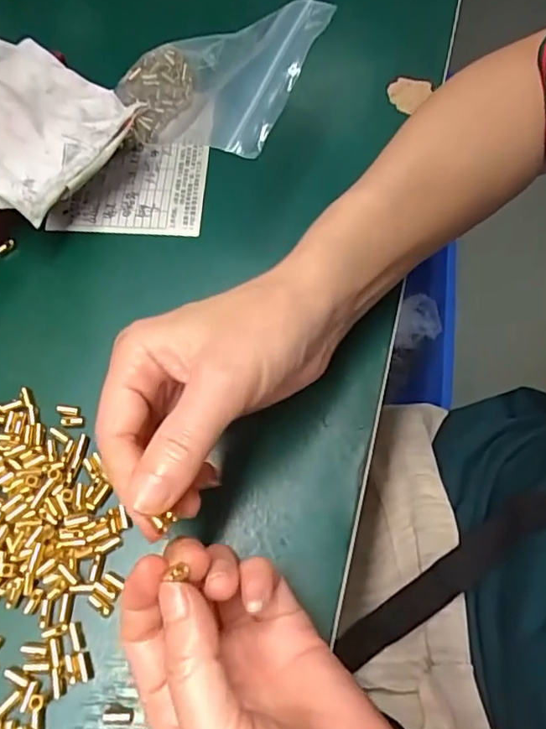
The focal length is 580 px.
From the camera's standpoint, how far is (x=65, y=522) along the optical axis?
10.07 inches

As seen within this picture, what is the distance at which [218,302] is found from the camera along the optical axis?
221mm

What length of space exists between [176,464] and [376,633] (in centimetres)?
30.0

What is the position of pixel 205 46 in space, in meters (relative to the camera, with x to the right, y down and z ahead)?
(-0.040, -0.188, 0.325)

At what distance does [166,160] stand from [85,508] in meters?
0.199

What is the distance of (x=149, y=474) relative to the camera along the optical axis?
194 mm

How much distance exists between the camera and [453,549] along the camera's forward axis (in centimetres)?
40.7

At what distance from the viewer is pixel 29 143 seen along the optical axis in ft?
0.943

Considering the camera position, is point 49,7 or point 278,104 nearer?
point 278,104

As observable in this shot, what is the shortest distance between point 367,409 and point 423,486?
0.184 meters

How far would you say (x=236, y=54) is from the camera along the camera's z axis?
0.321 metres

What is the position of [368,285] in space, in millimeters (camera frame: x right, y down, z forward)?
(40, -34, 249)

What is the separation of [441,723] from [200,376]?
0.358m

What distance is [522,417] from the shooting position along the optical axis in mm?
463

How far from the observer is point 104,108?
296 millimetres

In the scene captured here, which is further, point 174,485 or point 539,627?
point 539,627

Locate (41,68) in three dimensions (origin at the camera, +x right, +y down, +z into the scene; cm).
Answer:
(-13.1, -16.7, 30.3)

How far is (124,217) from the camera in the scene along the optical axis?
317 millimetres

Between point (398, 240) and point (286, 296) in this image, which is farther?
point (398, 240)

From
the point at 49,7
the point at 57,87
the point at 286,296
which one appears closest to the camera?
the point at 286,296

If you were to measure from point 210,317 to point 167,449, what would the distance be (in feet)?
0.172

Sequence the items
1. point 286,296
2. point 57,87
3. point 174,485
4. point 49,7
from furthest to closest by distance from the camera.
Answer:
point 49,7, point 57,87, point 286,296, point 174,485
